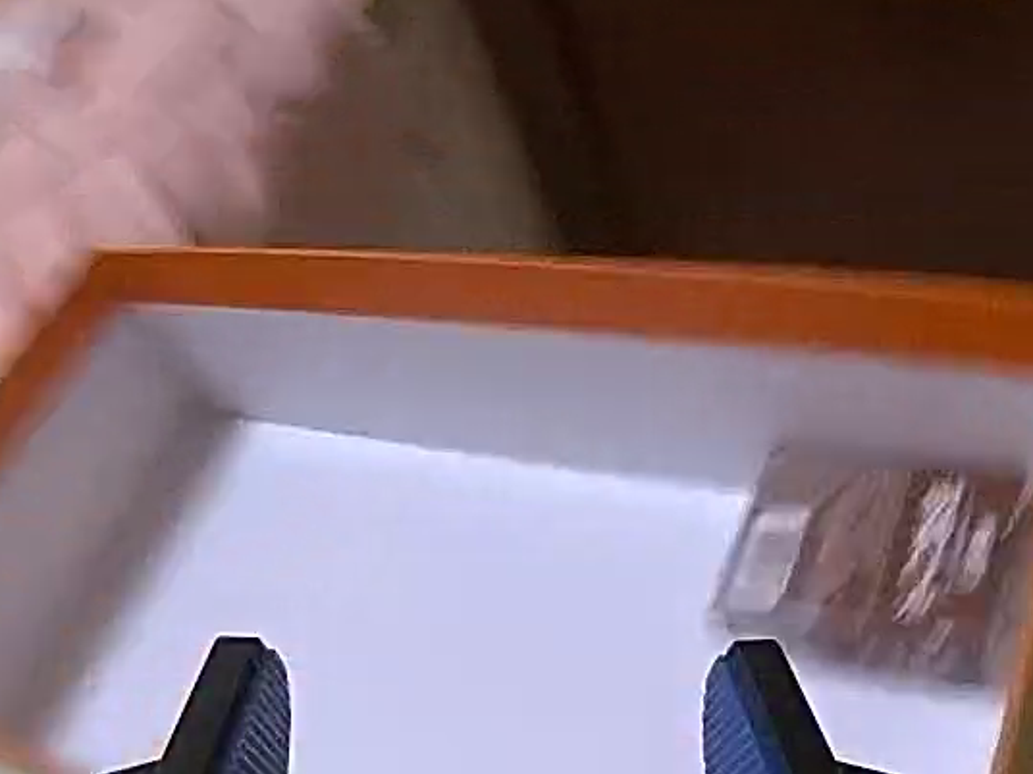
1. Is the brown packet at pixel <897, 559> more than 2.6 cm in width?
[A] Yes
[B] No
A
2. Roughly how far is the orange box at pixel <590, 282> from the brown packet at pixel <897, 559> in the actual scene?
[A] 4.4 cm
[B] 14.4 cm
[C] 2.4 cm
[D] 8.0 cm
D
